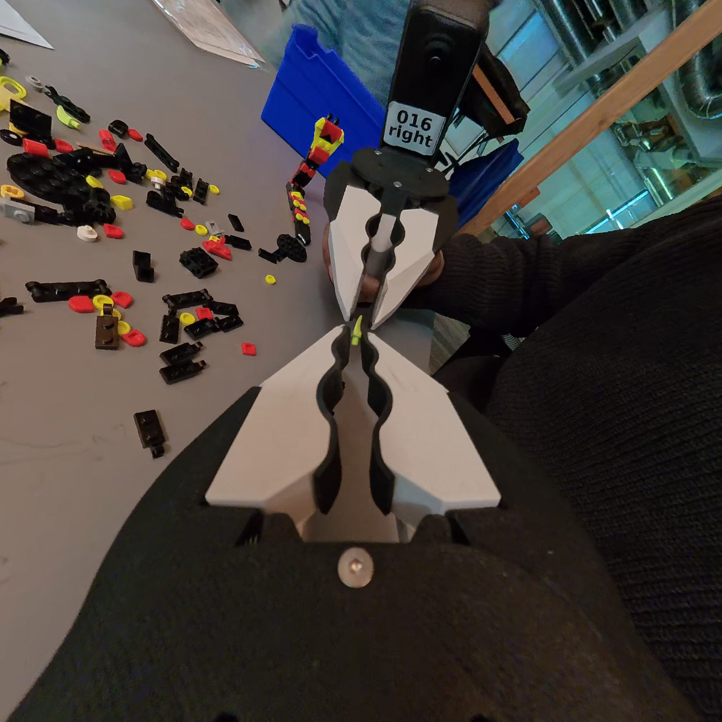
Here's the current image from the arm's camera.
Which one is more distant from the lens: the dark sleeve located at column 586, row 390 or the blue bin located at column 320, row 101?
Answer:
The blue bin.
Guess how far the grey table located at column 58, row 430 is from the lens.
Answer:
Approx. 11.8 centimetres.
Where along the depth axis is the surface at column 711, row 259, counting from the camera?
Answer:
Approx. 22.0 centimetres.
